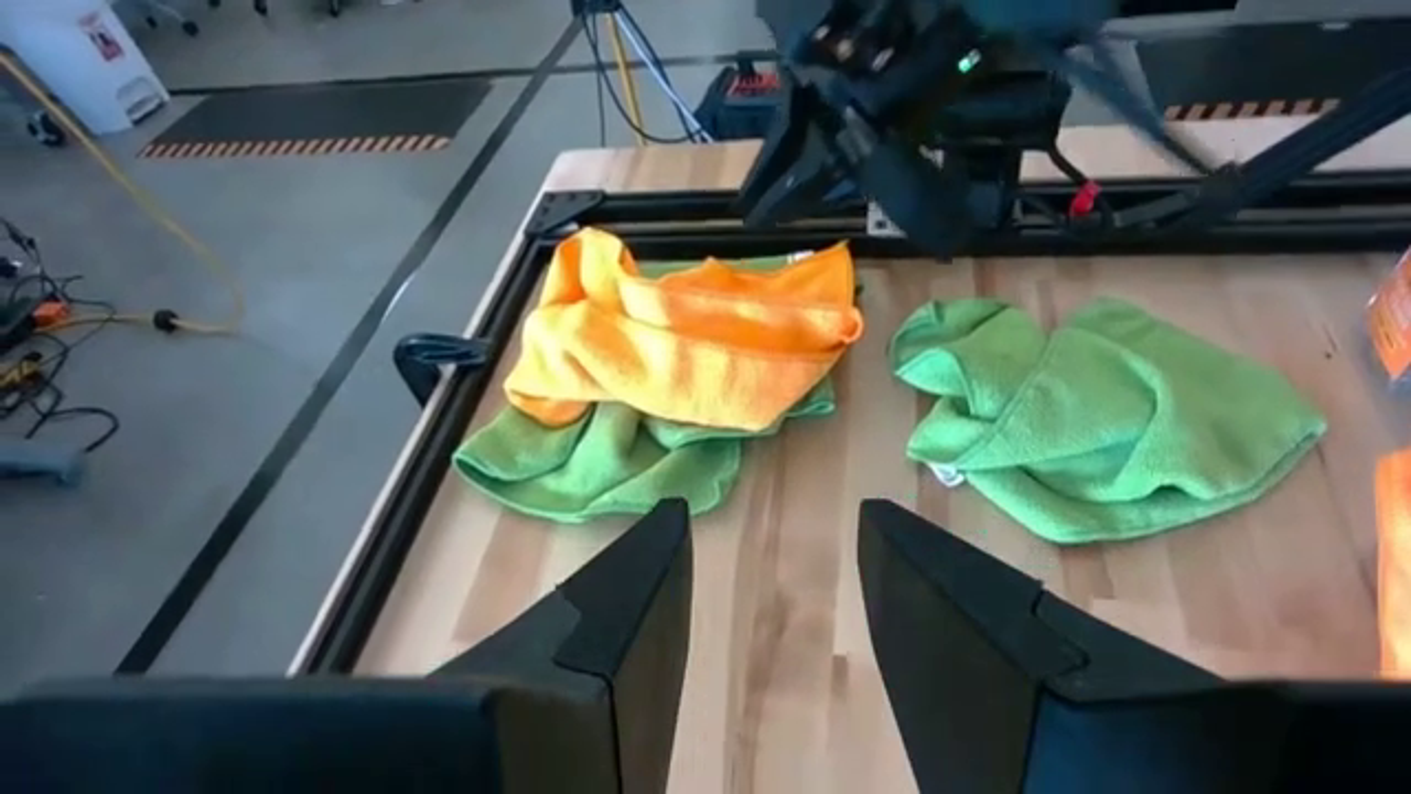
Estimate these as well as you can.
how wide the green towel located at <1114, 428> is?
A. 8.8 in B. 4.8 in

A.

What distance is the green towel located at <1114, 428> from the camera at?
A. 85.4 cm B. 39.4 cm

B.

